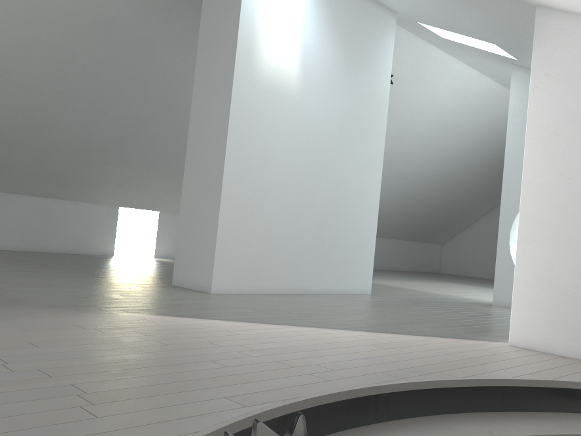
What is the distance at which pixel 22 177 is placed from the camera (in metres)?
9.11

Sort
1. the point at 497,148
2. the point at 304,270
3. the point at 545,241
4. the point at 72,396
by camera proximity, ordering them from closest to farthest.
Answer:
the point at 72,396, the point at 545,241, the point at 304,270, the point at 497,148

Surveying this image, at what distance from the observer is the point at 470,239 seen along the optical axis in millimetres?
17990

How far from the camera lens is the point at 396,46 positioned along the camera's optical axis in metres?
9.51

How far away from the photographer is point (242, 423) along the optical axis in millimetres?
2001

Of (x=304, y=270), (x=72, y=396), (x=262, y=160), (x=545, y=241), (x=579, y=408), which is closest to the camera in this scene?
(x=72, y=396)

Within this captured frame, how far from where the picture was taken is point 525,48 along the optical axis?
21.2ft

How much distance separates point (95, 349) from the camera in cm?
284

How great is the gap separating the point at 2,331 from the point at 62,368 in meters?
0.83

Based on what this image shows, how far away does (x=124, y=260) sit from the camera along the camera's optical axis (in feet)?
31.4

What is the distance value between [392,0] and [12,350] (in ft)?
19.8

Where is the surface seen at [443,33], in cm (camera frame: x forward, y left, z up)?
(841, -224, 269)

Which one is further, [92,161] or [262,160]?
[92,161]

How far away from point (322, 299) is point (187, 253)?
1.55 m

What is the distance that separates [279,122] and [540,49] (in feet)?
9.49

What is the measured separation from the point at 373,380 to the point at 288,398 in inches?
24.0

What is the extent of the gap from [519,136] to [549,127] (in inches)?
151

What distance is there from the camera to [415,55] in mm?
9905

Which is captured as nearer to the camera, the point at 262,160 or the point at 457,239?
the point at 262,160

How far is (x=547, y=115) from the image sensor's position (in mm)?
4285

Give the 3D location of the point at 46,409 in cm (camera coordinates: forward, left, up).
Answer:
(191, 80, -62)

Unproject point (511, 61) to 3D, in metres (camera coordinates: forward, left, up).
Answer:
(7.89, -3.03, 2.15)

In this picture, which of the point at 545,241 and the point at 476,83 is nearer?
the point at 545,241
